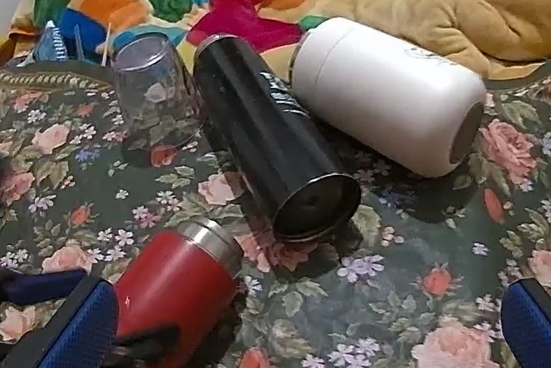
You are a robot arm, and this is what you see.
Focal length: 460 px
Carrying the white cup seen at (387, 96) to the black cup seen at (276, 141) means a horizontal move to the left in the frame.
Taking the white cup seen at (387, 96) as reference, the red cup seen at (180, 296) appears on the left side in the photo.
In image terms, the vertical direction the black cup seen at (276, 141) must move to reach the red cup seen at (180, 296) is down.
